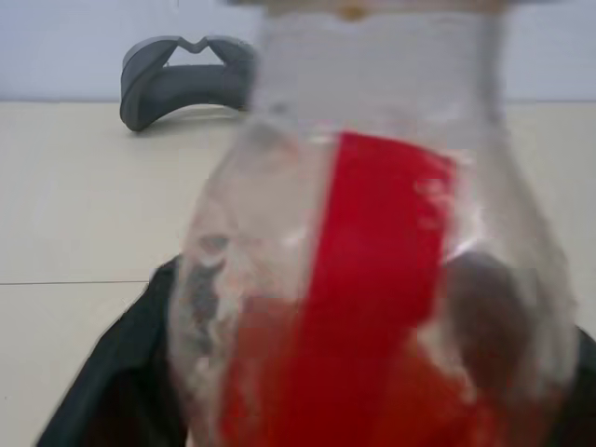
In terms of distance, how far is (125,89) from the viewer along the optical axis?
1.270 ft

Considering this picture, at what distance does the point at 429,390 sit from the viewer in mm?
58

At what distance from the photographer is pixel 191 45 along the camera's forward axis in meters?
0.387

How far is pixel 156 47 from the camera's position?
37.1 centimetres

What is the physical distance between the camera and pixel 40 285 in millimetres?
208
